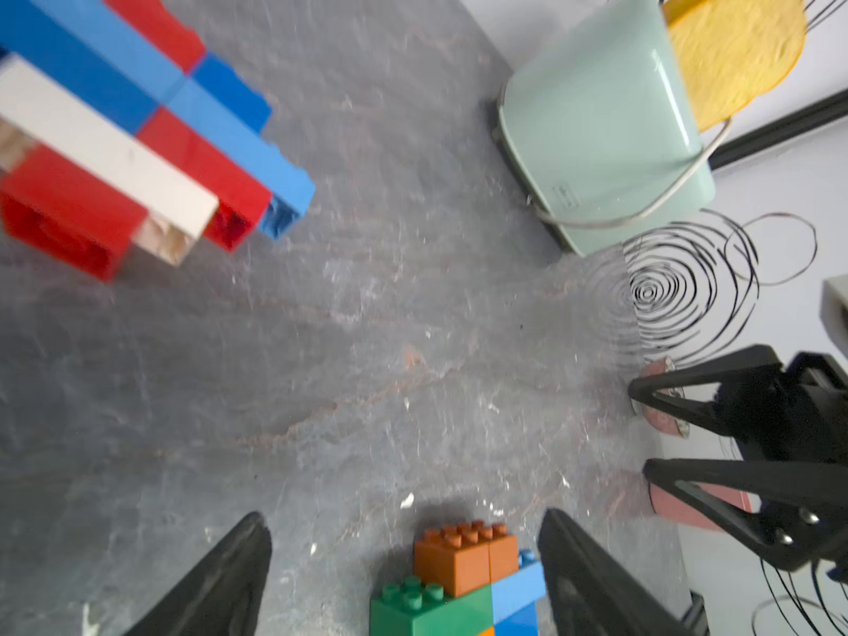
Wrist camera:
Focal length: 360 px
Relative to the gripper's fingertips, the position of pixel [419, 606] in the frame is lower.
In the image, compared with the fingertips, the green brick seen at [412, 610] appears lower.
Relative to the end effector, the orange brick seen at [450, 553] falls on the right.
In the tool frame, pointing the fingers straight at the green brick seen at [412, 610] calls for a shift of 0.005 m right and 0.104 m down.
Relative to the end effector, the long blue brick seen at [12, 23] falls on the left.
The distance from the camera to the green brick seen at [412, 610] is 0.170 m.
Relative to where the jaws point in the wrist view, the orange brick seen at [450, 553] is 0.102 m down.
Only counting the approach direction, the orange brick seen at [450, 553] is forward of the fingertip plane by 0.055 m.
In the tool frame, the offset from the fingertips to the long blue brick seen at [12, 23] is 0.119 m left, 0.116 m up and 0.074 m forward.
